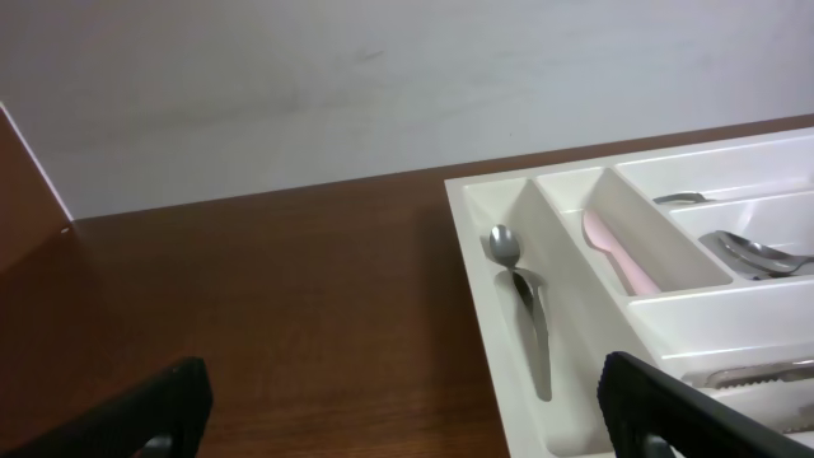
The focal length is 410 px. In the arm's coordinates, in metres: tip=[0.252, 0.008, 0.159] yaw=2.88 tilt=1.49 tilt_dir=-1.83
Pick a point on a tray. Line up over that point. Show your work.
Tray: at (721, 322)
Spot straight below the gripper: below the picture
Gap right in the picture ≈ 0.192 m
Gap up in the picture ≈ 0.137 m
Picture right, in the arm's axes = (cos(yaw), sin(yaw)) = (cos(2.88), sin(2.88)) = (-0.966, 0.259)
Picture up, in the arm's axes = (-sin(yaw), cos(yaw)) = (-0.259, -0.966)
Move = gap right · picture right + gap up · picture up = 0.192 · (-0.966, 0.259) + 0.137 · (-0.259, -0.966) = (-0.221, -0.083) m
Goal = tip + move = (0.252, 0.008) + (-0.221, -0.083) = (0.031, -0.075) m
Length of the move = √((-0.221)² + (-0.083)²) = 0.236 m
Lined up to begin with (within 0.02 m)? 0.236 ≥ 0.02, so no
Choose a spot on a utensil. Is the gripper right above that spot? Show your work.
Utensil: at (603, 241)
Spot straight below the gripper: below the picture
Gap right in the picture ≈ 0.171 m
Gap up in the picture ≈ 0.275 m
Picture right, in the arm's axes = (cos(yaw), sin(yaw)) = (cos(2.88), sin(2.88)) = (-0.966, 0.259)
Picture up, in the arm's axes = (-sin(yaw), cos(yaw)) = (-0.259, -0.966)
Move = gap right · picture right + gap up · picture up = 0.171 · (-0.966, 0.259) + 0.275 · (-0.259, -0.966) = (-0.236, -0.221) m
Goal = tip + move = (0.252, 0.008) + (-0.236, -0.221) = (0.016, -0.213) m
Length of the move = √((-0.236)² + (-0.221)²) = 0.323 m
Lined up (within 0.02 m)? 0.323 ≥ 0.02, so no
